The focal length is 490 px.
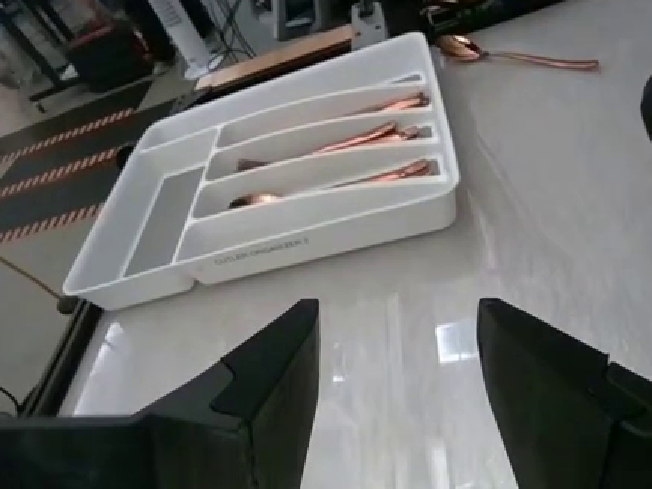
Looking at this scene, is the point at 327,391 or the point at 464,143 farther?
the point at 464,143

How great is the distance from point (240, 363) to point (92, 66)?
4.266 m

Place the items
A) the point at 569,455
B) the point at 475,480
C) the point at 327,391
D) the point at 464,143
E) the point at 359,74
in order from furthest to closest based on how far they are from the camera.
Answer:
the point at 359,74
the point at 464,143
the point at 327,391
the point at 475,480
the point at 569,455

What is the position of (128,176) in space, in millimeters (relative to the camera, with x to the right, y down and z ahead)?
(-237, -82, 606)

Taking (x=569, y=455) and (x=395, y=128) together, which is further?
(x=395, y=128)

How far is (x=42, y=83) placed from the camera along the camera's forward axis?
430.1 centimetres

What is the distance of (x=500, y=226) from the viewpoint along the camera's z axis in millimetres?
386

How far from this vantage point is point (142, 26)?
3.579 metres

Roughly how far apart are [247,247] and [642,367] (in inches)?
11.91

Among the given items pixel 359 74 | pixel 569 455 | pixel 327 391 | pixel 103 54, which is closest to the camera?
pixel 569 455

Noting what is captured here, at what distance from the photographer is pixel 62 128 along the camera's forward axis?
3.637 metres

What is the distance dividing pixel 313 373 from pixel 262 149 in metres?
0.480

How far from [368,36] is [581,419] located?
0.683 metres

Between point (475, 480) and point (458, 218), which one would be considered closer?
point (475, 480)

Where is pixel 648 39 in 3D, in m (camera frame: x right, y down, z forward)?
(0.330, -0.210, 0.472)

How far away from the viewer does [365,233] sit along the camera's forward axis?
40.9 centimetres

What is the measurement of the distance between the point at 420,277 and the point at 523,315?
291 mm

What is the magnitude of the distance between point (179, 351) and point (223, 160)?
224mm

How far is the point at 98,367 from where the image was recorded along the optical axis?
461 millimetres

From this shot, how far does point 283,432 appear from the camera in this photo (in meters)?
0.073

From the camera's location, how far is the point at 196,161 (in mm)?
640

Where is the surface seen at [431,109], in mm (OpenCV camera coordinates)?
(110, -141, 498)

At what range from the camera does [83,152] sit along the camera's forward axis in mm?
3171
